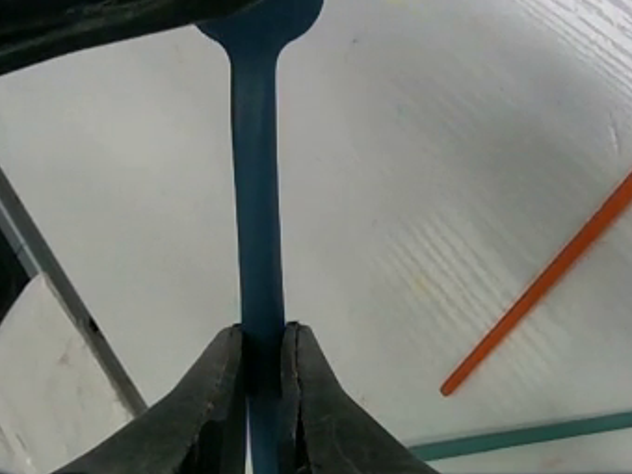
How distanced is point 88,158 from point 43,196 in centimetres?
4.0

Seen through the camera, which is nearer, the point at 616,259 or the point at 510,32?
the point at 616,259

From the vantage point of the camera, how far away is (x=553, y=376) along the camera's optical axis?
0.245 meters

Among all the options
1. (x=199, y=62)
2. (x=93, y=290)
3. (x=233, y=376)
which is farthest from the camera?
(x=93, y=290)

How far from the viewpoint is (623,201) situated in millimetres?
233

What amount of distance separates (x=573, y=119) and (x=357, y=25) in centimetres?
9.3

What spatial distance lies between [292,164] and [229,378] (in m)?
0.200

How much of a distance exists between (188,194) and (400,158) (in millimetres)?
107

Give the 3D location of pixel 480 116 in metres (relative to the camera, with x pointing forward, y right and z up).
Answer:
(0.261, 0.058, 0.042)

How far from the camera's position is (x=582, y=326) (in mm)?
240

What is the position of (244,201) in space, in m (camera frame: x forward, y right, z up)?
(0.128, -0.013, 0.006)

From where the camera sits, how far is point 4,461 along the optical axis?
0.403 metres

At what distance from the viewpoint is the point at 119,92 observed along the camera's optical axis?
36.1 centimetres

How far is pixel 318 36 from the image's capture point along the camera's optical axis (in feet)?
0.979

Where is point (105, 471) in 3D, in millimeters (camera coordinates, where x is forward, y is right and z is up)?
(76, -22, -24)

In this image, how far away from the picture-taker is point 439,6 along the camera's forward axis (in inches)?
10.65

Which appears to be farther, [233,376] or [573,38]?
[573,38]

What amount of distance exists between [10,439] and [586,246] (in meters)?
0.321

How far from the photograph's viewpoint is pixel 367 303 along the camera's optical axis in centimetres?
28.3

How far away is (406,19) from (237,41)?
174 millimetres

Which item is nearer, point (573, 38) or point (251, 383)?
point (251, 383)

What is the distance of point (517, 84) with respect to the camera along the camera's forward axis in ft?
0.832

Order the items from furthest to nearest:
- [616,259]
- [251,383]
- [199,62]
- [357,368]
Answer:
[199,62], [357,368], [616,259], [251,383]
